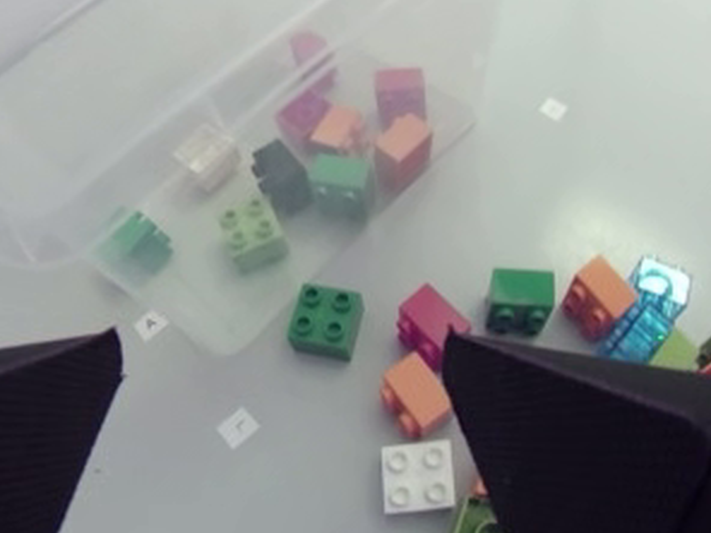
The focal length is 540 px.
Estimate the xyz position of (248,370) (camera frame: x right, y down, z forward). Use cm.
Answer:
(-5.6, 5.7, 28.5)

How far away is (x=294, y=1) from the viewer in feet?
1.134

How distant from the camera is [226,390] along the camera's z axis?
0.920ft

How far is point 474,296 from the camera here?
29.1cm

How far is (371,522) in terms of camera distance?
24.1 cm

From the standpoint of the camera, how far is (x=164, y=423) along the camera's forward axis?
27.3cm

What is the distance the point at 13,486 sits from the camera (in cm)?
5.9

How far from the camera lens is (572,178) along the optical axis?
31.9 cm

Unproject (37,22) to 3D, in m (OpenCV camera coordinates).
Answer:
(-0.167, -0.128, 0.231)

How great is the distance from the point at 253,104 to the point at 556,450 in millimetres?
124

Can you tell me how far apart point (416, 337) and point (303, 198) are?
0.086 m

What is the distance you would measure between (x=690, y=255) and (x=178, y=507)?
0.316 m

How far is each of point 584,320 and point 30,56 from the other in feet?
1.072

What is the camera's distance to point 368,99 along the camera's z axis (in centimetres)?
22.2

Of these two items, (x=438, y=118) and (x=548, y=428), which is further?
(x=438, y=118)

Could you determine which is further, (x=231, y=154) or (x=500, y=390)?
(x=231, y=154)

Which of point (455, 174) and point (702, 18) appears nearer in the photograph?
point (455, 174)
